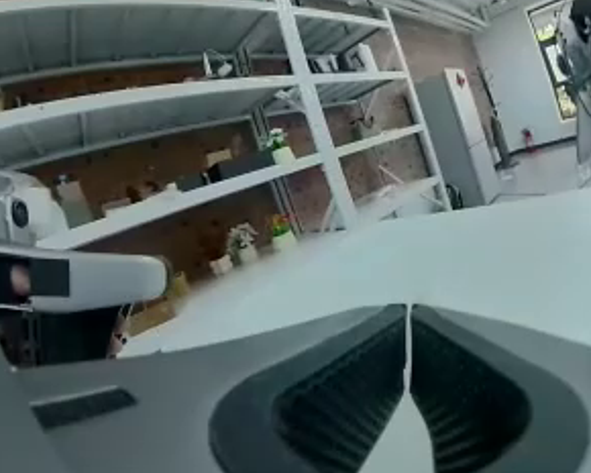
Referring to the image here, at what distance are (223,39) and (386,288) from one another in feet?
6.057

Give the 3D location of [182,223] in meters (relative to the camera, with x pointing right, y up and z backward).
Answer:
(-0.645, 0.060, -1.847)

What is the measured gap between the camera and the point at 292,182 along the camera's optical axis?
2221 millimetres

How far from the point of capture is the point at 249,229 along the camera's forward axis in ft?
5.759

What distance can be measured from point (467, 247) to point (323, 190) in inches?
76.89

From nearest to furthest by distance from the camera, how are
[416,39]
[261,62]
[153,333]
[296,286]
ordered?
[296,286] < [153,333] < [261,62] < [416,39]

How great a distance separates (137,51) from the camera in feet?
5.115

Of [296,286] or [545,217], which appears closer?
[545,217]

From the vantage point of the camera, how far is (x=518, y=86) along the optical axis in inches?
146.68

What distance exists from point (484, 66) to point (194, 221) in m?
5.111

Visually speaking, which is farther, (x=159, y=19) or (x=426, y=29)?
(x=426, y=29)

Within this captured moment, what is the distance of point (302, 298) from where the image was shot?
0.557 meters

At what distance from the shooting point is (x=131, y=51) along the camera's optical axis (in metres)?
1.537

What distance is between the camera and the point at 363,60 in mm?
1824

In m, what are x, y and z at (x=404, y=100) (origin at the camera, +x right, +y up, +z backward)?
(1.148, 1.488, -3.023)

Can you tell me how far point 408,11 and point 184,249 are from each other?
359.7cm

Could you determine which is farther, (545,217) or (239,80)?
(239,80)

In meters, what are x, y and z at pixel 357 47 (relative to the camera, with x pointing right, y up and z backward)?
(0.354, 1.262, -1.807)

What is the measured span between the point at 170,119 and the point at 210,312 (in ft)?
3.253

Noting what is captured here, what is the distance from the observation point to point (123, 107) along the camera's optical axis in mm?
1151

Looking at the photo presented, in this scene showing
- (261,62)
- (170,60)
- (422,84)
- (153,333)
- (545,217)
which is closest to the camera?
(545,217)

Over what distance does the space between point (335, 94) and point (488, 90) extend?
3641mm

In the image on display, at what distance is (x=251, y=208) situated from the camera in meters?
2.058
